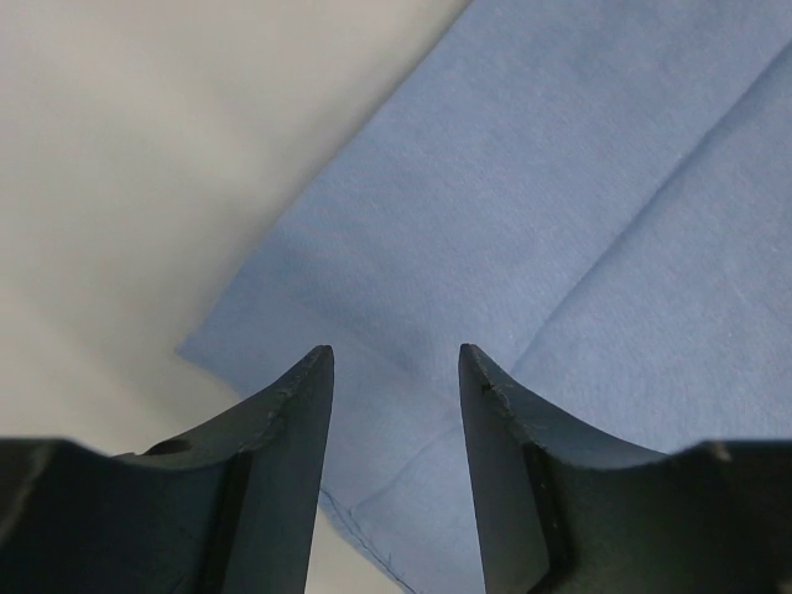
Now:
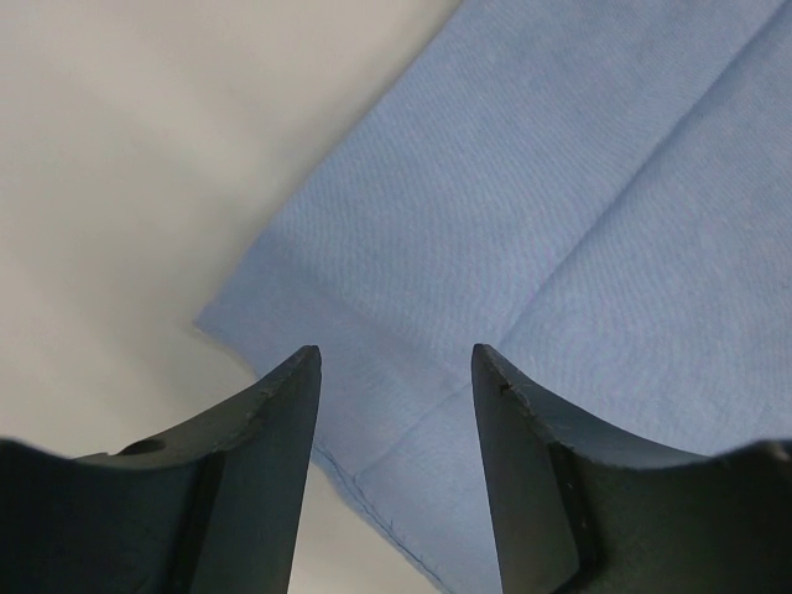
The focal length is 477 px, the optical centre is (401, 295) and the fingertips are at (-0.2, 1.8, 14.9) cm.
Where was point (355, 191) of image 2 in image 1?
[353, 208]
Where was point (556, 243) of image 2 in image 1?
[569, 266]
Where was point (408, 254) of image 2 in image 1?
[409, 278]
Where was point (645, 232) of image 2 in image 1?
[665, 254]
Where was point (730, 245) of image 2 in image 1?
[755, 269]
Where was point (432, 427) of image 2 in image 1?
[433, 460]
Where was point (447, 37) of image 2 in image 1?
[453, 42]
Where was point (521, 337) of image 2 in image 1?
[531, 367]
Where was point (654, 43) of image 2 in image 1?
[680, 51]
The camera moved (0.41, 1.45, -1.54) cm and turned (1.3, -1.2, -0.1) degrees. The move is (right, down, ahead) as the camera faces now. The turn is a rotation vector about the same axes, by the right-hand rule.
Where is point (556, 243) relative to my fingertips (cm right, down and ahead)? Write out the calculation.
In image 1: (569, 266)
Lens distortion: small
Corrected for the turn = (569, 266) rotated by (-1.3, 1.2, 0.1) degrees = (580, 277)
Shift in y = 277 - 243 = 34 px
Pixels from centre = 277 - 295 = -18 px
Depth = (focal length × move down - pixels from centre × move ahead) / shift = (477 × 1.45 - (-18) × (-1.54)) / 34 = (691.65 - 27.72) / 34 = 663.93 / 34 = 19.5 cm
Right of the camera = (x - centre x) × depth / focal length = (556 - 401) × 19.5 / 477 = 6.3 cm
Down from the camera = (y - centre y) × depth / focal length = (243 - 295) × 19.5 / 477 = -2.1 cm
From the fingertips = (right, down, depth) - fingertips = (6.3, -2.1, 19.5) - (-0.2, 1.8, 14.9) = (6.5, -3.9, 4.6) cm
Would the fingertips close on that exact spot? no
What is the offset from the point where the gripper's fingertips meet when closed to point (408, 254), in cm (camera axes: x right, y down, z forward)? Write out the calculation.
In image 1: (409, 278)
Lens distortion: small
Corrected for the turn = (409, 278) rotated by (-1.3, 1.2, 0.1) degrees = (419, 289)
Shift in y = 289 - 254 = 35 px
Pixels from centre = 289 - 295 = -6 px
Depth = (focal length × move down - pixels from centre × move ahead) / shift = (477 × 1.45 - (-6) × (-1.54)) / 35 = (691.65 - 9.24) / 35 = 682.41 / 35 = 19.5 cm
Right of the camera = (x - centre x) × depth / focal length = (408 - 401) × 19.5 / 477 = 0.3 cm
Down from the camera = (y - centre y) × depth / focal length = (254 - 295) × 19.5 / 477 = -1.7 cm
From the fingertips = (right, down, depth) - fingertips = (0.3, -1.7, 19.5) - (-0.2, 1.8, 14.9) = (0.5, -3.5, 4.6) cm
Would the fingertips close on that exact spot? no
